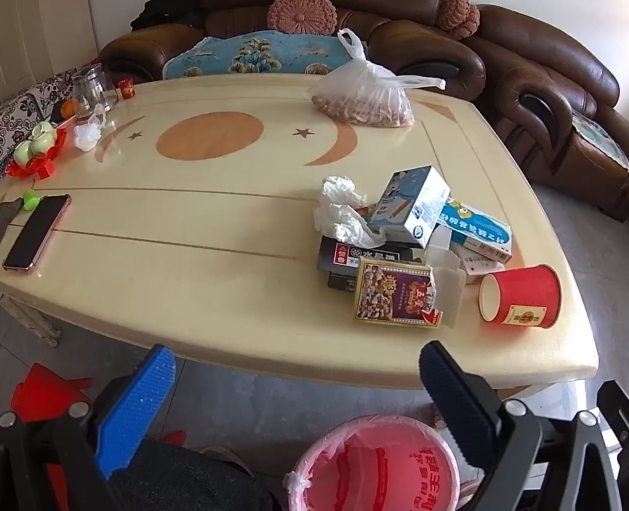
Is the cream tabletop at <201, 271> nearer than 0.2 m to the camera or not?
no
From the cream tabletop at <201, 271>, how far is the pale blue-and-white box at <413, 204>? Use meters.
0.238 m
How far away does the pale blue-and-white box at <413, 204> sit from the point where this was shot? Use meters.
0.289 m
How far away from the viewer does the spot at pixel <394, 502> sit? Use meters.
0.436 m
